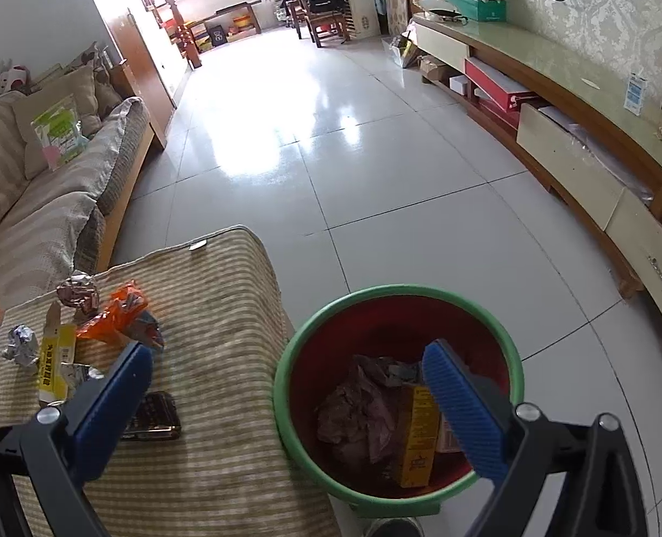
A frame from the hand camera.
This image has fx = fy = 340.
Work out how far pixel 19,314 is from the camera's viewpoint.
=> 41 cm
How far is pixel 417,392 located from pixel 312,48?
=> 288 cm
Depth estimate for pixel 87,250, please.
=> 78 cm
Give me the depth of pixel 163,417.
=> 28 cm
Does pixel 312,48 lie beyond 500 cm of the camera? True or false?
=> False
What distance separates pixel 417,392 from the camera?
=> 36 cm
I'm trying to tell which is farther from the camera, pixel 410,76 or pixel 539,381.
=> Pixel 410,76
